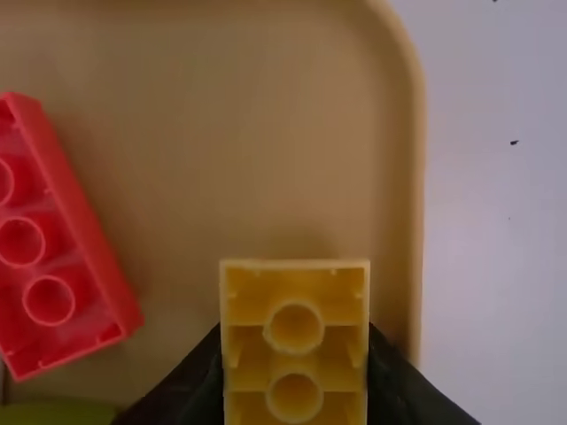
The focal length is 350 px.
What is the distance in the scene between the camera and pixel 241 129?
0.09 m

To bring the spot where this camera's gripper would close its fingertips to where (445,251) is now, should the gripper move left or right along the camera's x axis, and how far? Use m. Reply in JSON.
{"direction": "right", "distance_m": 0.042}

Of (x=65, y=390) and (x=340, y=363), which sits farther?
(x=65, y=390)

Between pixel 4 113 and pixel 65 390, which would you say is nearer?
pixel 4 113

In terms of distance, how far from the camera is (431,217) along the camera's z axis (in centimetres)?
9.3

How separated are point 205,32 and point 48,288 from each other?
3.01 inches

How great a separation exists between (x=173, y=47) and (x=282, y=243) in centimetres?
5.7

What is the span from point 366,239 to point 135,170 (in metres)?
0.06

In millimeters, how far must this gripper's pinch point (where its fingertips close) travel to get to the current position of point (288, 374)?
19

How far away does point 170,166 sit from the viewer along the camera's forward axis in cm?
9.1

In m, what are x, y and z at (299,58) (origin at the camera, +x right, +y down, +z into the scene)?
(0.002, -0.039, 0.086)

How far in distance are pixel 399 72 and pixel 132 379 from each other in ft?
0.37

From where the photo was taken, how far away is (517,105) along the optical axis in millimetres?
89

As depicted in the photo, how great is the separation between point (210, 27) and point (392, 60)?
46mm

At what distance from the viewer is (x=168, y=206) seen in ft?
0.30

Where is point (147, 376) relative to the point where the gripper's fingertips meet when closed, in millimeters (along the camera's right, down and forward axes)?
(-42, 12, 5)

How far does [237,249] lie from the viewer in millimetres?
94

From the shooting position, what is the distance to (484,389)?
0.10 metres

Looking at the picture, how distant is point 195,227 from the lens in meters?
0.09

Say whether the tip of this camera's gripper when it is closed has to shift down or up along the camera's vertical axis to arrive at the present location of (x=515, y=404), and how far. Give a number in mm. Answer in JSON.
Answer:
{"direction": "down", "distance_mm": 20}

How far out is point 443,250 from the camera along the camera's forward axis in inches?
3.71

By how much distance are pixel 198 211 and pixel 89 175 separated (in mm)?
31

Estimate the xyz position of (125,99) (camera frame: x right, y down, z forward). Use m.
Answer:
(-0.043, -0.030, 0.089)

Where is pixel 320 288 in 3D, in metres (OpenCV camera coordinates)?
(0.006, 0.016, 0.077)
